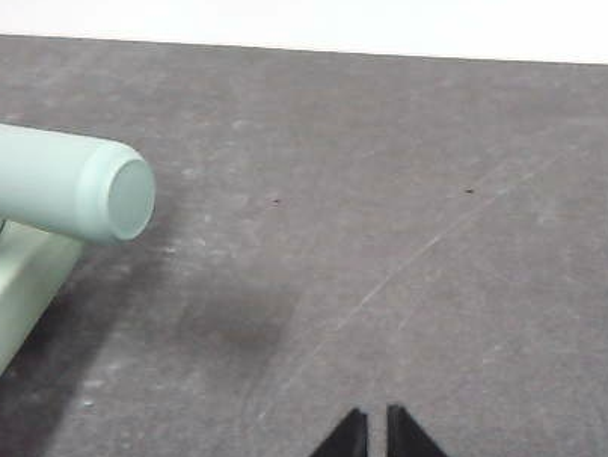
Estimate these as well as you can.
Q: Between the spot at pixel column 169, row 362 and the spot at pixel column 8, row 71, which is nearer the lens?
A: The spot at pixel column 169, row 362
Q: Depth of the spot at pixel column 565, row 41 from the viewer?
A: Roughly 666 mm
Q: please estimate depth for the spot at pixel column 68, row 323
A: Roughly 331 mm
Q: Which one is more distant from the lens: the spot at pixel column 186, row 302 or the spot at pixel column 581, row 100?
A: The spot at pixel column 581, row 100
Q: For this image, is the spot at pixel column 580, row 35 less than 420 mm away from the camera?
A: No
